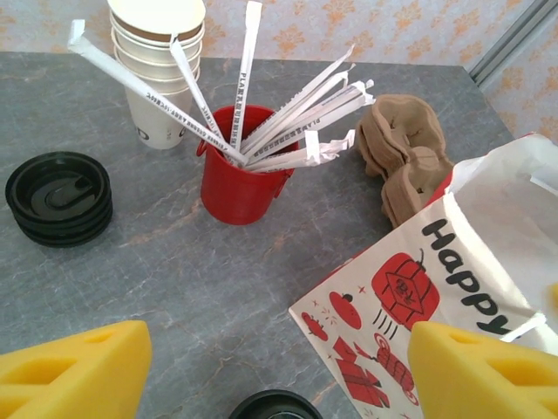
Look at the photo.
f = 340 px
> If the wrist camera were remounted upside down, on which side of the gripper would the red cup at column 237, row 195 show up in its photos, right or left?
Right.
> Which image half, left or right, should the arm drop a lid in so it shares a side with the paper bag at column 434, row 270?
Right.
